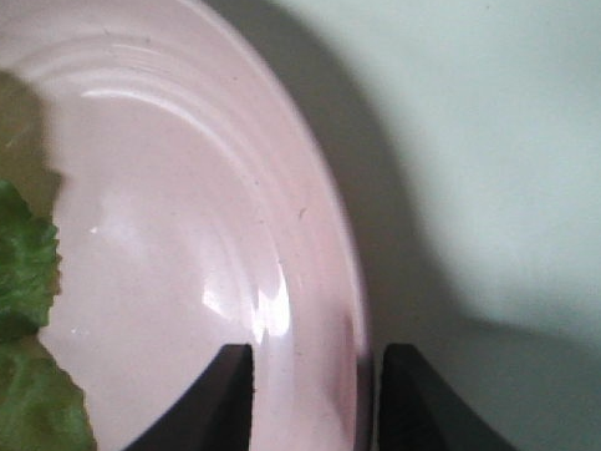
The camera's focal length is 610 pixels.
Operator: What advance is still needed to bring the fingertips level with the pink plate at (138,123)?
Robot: ~8 centimeters
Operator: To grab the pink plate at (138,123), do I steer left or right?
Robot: left
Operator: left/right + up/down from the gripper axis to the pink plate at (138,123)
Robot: left: 5 centimeters, up: 4 centimeters
